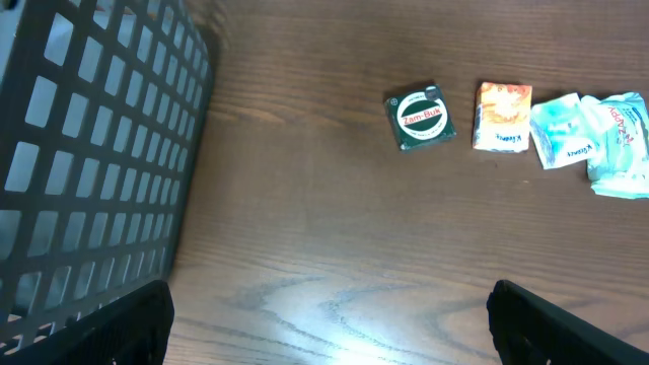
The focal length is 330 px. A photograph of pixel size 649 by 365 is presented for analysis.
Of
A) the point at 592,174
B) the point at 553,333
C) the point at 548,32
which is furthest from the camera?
the point at 548,32

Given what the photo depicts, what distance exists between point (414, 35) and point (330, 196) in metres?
0.23

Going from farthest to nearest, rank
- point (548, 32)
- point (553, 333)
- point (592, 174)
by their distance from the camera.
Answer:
1. point (548, 32)
2. point (592, 174)
3. point (553, 333)

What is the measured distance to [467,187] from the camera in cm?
38.3

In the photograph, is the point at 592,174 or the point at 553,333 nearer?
the point at 553,333

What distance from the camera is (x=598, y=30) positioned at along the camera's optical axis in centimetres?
39.6

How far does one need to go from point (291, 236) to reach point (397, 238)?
0.404ft

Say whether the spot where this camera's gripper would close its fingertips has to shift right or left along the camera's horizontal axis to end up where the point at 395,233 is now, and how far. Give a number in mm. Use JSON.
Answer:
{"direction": "right", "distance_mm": 81}

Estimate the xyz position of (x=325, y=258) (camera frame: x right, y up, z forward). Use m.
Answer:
(-0.002, -0.087, 0.384)

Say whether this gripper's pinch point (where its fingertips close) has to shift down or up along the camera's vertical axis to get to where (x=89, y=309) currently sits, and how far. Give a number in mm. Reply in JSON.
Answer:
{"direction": "down", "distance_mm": 59}

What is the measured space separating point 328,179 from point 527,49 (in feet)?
0.96

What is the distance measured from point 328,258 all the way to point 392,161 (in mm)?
137

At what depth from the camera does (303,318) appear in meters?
0.38

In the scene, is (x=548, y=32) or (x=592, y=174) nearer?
(x=592, y=174)

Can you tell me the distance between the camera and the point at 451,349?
363 millimetres

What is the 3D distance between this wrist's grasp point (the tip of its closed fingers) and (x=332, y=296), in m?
0.30

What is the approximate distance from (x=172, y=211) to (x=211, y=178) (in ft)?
0.21

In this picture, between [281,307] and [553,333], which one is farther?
[281,307]

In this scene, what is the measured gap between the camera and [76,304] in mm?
223

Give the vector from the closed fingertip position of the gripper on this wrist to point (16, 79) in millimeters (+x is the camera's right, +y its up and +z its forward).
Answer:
(-143, 82, 56)

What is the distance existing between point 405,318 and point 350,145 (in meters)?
0.21

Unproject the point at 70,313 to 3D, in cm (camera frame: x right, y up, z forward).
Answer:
(-17.2, -8.8, 21.9)

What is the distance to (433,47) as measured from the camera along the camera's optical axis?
407 millimetres

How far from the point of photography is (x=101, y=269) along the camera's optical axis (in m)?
0.24

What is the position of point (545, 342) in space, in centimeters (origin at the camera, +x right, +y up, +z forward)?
(4.5, -3.3, 6.8)

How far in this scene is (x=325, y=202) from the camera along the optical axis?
392 millimetres

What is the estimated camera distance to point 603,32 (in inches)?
15.57
